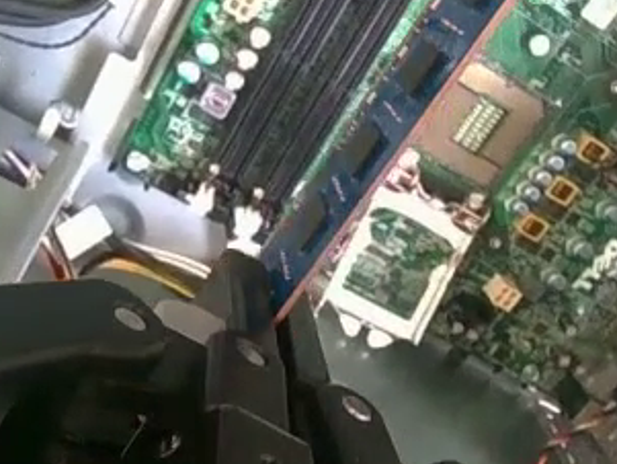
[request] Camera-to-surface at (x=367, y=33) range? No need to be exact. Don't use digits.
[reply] Twelve inches.
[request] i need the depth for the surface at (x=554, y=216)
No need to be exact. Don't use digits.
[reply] Fourteen inches.
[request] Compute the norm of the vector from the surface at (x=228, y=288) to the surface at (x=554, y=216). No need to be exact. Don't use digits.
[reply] Ten inches.
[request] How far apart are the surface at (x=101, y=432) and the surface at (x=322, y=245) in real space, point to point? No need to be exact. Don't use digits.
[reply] Two inches.
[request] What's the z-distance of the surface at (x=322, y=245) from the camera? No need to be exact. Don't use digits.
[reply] Six inches.
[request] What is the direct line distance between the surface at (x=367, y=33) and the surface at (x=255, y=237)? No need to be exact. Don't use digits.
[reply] Three inches.
